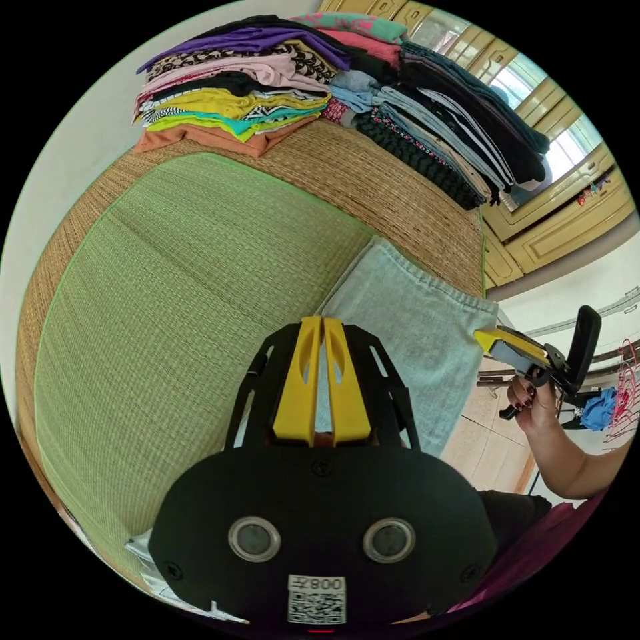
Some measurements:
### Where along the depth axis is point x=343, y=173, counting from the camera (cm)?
50.3 cm

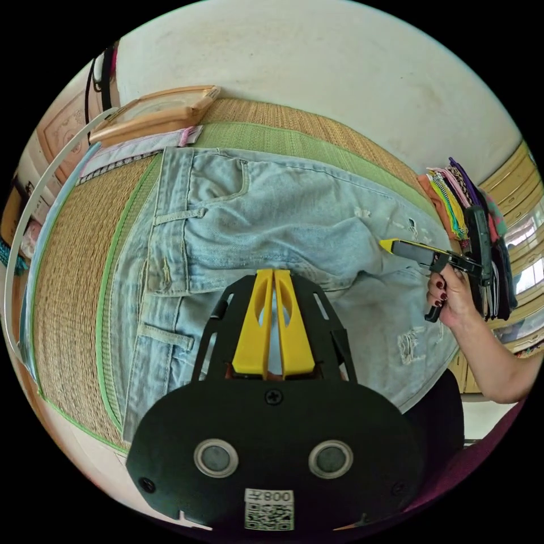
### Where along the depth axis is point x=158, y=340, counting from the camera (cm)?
20.1 cm

